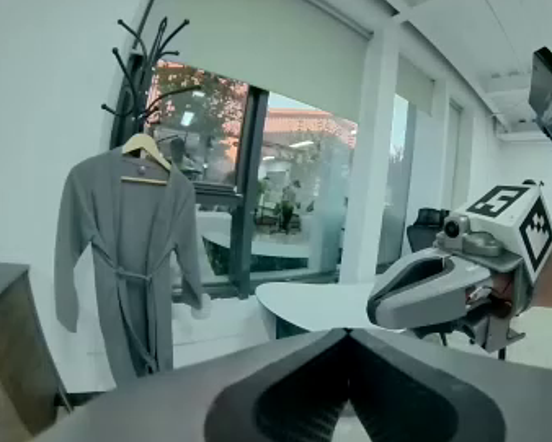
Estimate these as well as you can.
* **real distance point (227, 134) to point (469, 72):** 8.6ft
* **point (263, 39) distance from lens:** 4.4ft
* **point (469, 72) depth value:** 6.1ft
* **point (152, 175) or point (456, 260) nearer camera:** point (456, 260)
